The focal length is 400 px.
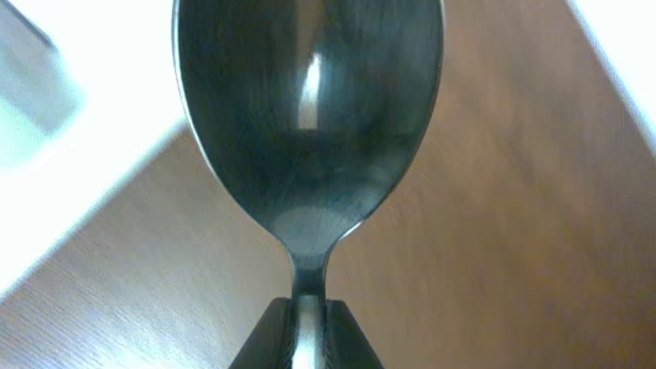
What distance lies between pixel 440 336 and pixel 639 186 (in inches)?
8.36

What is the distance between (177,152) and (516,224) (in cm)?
24.0

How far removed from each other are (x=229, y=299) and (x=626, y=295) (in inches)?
13.35

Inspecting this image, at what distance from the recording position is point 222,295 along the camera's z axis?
229 mm

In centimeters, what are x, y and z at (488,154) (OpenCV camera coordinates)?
(10.9, -2.1, 28.0)

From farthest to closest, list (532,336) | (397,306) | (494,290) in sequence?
(532,336) → (494,290) → (397,306)

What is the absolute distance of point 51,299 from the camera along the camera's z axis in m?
0.197

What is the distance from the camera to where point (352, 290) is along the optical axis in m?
0.259

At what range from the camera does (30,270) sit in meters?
0.191

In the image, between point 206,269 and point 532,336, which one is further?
point 532,336

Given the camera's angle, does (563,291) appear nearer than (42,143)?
No

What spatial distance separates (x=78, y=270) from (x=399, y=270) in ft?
0.618

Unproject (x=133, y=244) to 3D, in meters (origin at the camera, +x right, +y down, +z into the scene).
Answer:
(-0.103, 0.032, 0.206)

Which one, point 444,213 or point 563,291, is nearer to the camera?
point 444,213

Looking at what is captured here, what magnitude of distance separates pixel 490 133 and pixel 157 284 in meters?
0.231

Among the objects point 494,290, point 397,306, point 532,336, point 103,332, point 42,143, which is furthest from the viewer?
point 532,336

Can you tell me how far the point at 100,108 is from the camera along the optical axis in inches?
7.45

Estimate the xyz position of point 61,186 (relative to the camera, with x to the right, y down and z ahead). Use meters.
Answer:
(-0.131, 0.001, 0.189)

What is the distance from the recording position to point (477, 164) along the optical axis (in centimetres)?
27.8

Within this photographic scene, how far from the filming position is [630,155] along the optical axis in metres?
0.333

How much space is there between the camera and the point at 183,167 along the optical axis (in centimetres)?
20.9

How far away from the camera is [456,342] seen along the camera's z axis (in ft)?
0.980
